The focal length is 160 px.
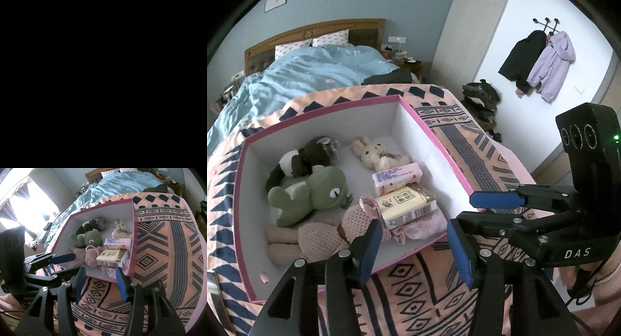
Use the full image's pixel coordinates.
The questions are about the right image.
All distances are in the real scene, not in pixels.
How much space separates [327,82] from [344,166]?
0.782 meters

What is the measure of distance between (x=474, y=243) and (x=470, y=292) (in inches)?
7.87

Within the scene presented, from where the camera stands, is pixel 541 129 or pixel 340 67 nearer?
pixel 340 67

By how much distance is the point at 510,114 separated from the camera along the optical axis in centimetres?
125.6

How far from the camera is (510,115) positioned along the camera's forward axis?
1.262m

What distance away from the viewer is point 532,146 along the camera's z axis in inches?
45.60

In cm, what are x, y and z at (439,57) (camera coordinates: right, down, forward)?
(34.3, -176.4, 172.8)

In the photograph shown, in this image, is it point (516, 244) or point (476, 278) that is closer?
point (476, 278)

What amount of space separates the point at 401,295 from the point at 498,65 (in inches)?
73.23

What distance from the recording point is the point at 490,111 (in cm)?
135.1

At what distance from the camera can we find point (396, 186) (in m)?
0.231

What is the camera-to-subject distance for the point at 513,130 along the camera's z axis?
1283 millimetres

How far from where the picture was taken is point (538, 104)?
37.50 inches

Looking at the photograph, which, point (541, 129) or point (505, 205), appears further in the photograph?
point (541, 129)

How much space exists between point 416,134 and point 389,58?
198.8cm

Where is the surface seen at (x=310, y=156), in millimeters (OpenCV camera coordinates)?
(-166, -41, 210)

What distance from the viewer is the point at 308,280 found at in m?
0.054
